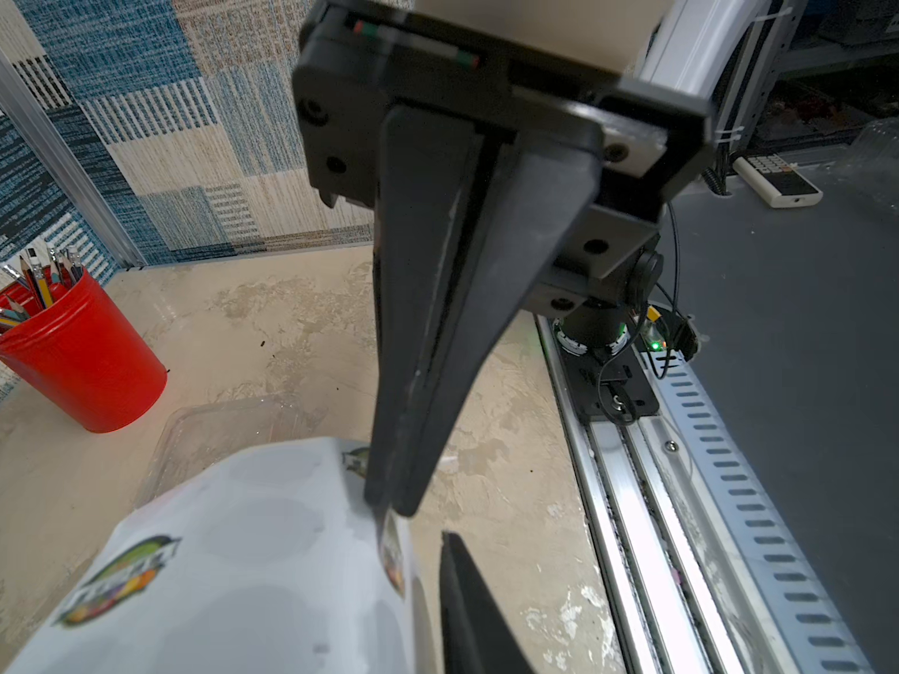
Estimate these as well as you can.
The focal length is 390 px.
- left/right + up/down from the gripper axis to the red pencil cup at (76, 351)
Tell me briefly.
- It's 13 inches to the left and 4 inches down.
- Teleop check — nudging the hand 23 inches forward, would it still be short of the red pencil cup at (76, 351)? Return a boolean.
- false
